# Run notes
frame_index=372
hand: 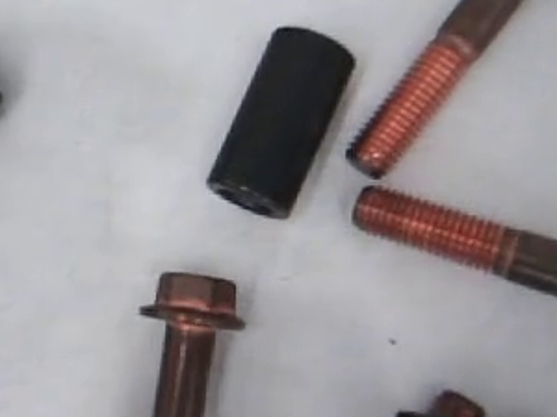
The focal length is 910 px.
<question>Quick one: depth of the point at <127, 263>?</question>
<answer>approx. 0.181 metres</answer>
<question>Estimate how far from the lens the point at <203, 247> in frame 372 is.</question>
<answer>approx. 0.180 metres</answer>
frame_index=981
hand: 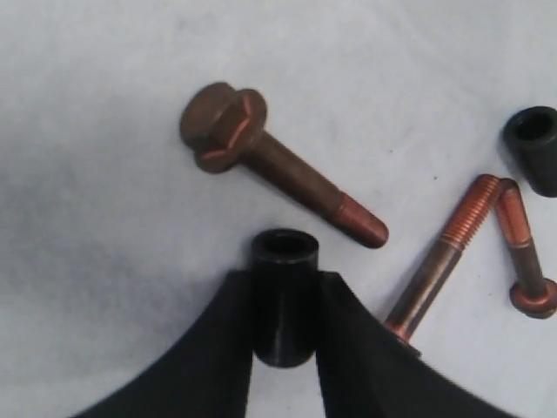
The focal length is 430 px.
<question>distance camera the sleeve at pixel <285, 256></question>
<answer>approx. 0.103 metres</answer>
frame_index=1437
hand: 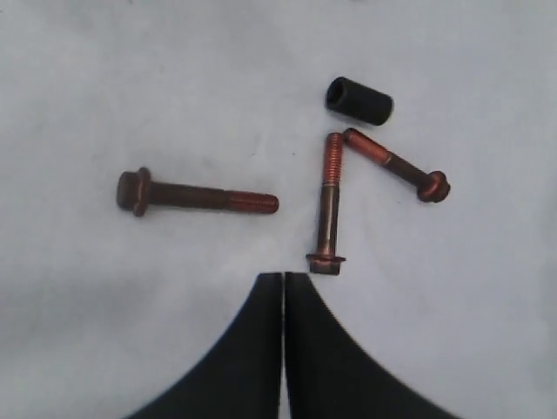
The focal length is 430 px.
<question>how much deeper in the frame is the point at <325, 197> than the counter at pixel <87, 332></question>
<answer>approx. 0.046 metres</answer>
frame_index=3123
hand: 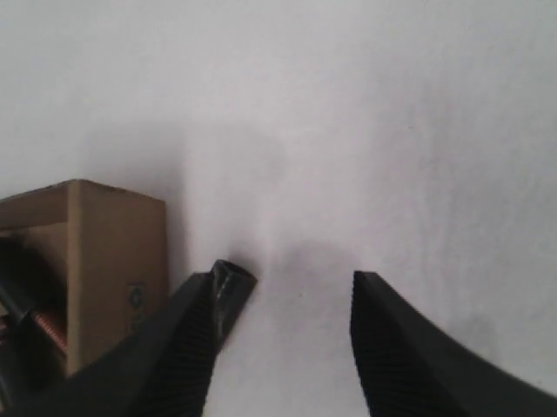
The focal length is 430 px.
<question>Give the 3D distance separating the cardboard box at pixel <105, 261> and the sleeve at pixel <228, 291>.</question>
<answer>approx. 0.044 metres</answer>
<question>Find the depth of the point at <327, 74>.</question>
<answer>approx. 0.177 metres</answer>
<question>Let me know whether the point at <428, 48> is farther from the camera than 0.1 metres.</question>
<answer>yep</answer>
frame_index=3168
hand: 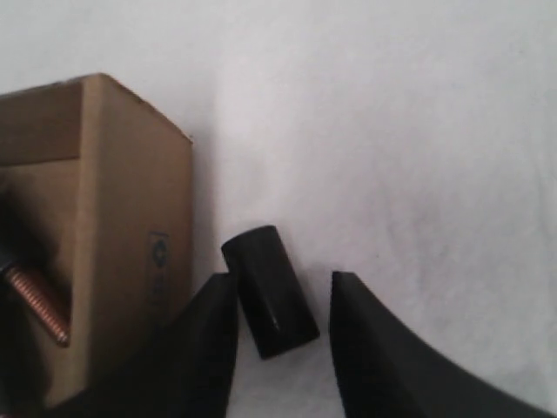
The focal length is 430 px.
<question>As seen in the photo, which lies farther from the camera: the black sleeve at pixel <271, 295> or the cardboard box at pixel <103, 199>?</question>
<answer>the black sleeve</answer>
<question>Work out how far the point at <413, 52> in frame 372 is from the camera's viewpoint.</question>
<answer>approx. 0.185 metres</answer>
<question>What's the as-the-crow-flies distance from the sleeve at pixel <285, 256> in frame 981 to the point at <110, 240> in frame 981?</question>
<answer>approx. 0.040 metres</answer>
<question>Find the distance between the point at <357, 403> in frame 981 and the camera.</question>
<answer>approx. 0.066 metres</answer>
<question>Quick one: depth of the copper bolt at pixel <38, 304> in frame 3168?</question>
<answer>approx. 0.136 metres</answer>
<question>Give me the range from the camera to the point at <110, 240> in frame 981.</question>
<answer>approx. 0.096 metres</answer>
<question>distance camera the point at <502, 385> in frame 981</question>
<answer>approx. 0.207 metres</answer>
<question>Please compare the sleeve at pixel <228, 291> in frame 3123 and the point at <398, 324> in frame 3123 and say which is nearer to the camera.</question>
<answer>the point at <398, 324> in frame 3123</answer>
